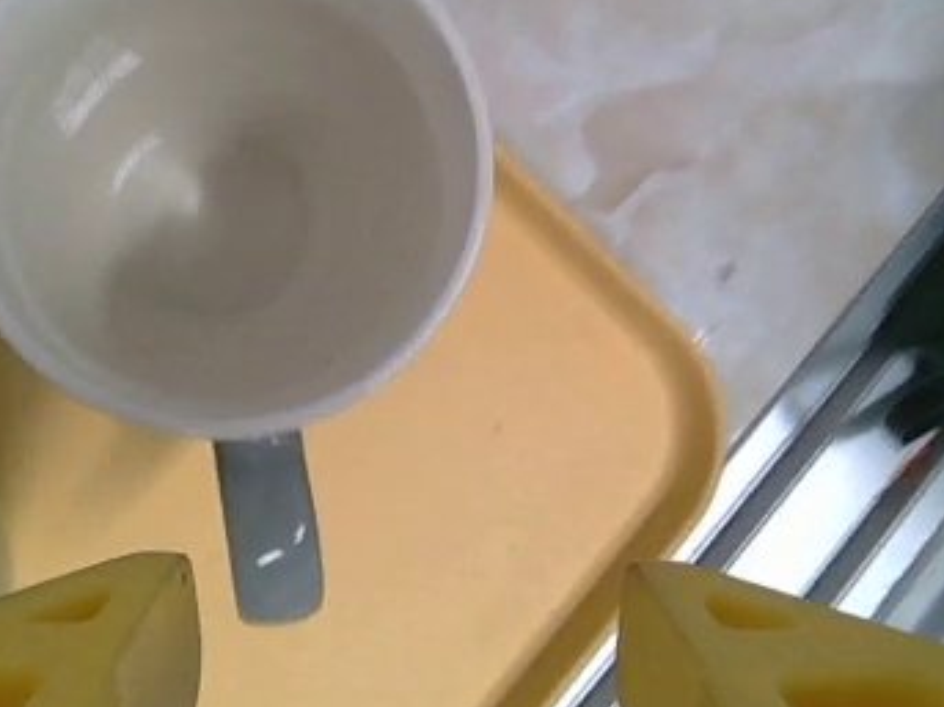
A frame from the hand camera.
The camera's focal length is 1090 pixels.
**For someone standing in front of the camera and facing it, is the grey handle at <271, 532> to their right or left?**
right

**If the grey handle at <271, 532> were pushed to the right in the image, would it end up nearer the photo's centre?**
yes

